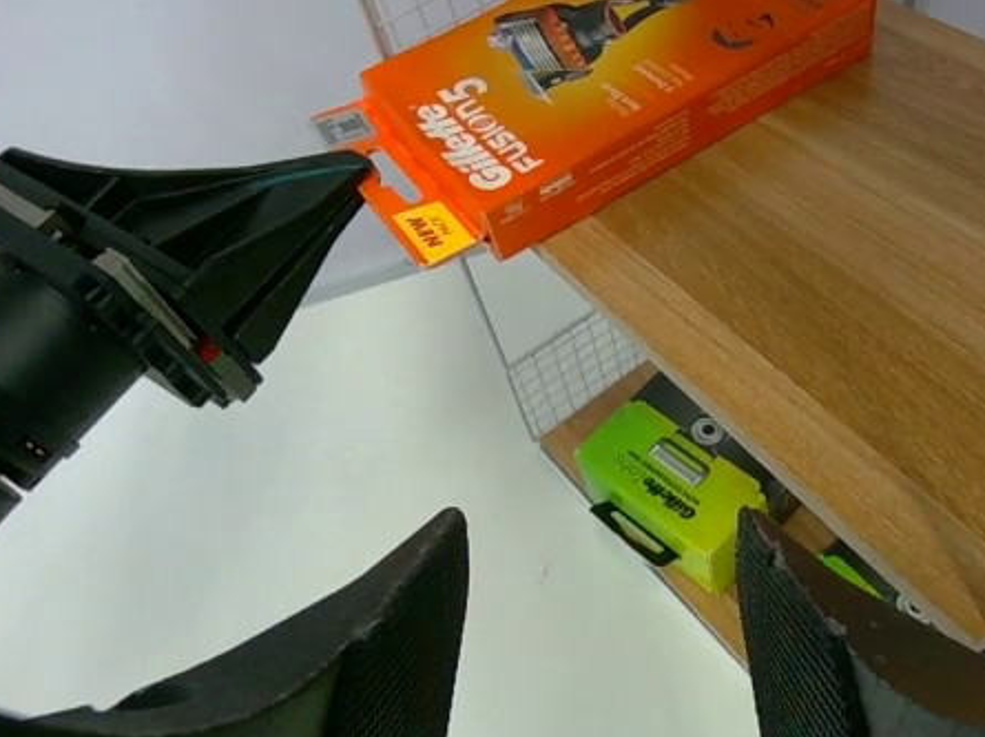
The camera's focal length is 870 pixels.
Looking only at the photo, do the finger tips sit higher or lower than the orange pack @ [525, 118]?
lower
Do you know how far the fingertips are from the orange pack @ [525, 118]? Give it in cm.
approx. 19.8 cm
